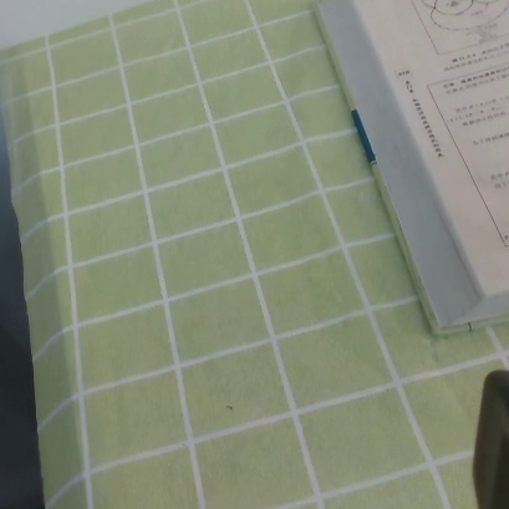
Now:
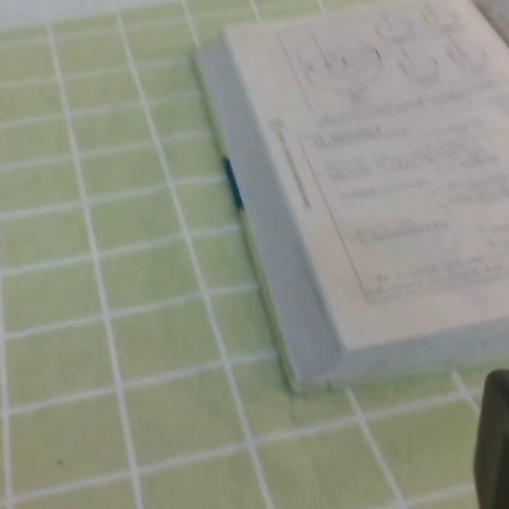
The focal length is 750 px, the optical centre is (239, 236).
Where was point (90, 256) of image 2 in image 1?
[234, 220]
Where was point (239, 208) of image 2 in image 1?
[371, 161]
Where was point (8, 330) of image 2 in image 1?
[170, 293]
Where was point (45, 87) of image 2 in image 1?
[177, 58]
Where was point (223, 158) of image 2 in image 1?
[351, 112]
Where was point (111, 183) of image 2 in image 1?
[246, 147]
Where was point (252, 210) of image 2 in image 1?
[383, 163]
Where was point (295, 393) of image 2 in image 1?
[437, 335]
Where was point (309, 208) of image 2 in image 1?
[441, 157]
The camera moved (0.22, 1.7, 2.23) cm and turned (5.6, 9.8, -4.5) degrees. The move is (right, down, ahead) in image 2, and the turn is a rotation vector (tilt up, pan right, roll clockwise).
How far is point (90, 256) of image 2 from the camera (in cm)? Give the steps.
Match in image 1: (234, 220)
Lens distortion: small
Without the rotation = (234, 220) rotated by (-5.6, -9.8, 4.5) degrees = (103, 288)
Parallax in y = 288 − 256 = 32 px
Pixels from centre = 288 − 236 = 52 px
Depth = (focal length × move down − pixels from centre × move ahead) / parallax = (750 × 1.7 − 52 × 2.23) / 32 = (1275 − 115.96) / 32 = 1159.04 / 32 = 36.2 cm
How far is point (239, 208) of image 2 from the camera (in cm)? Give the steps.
Match in image 1: (371, 161)
Lens distortion: small
Without the rotation = (371, 161) rotated by (-5.6, -9.8, 4.5) degrees = (244, 241)
Parallax in y = 241 − 208 = 33 px
Pixels from centre = 241 − 236 = 5 px
Depth = (focal length × move down − pixels from centre × move ahead) / parallax = (750 × 1.7 − 5 × 2.23) / 33 = (1275 − 11.15) / 33 = 1263.85 / 33 = 38.3 cm
